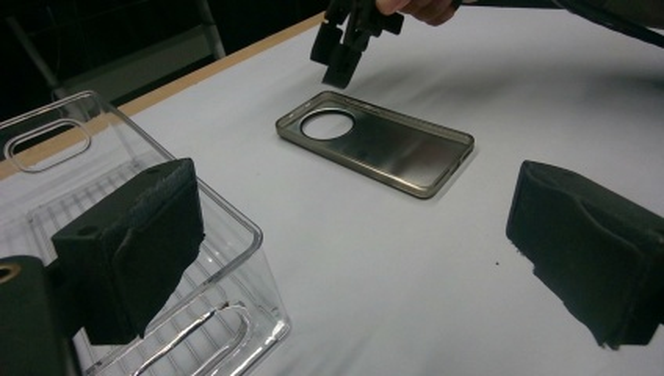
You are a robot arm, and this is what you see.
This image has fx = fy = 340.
the depth at the case? Round it.
Answer:
29 centimeters
Between the spot at [130, 79] and the spot at [384, 295], which is at greater depth?
Answer:
the spot at [130, 79]
Please identify which of the spot at [276, 41] and the spot at [376, 270] is nearest the camera.
Answer:
the spot at [376, 270]
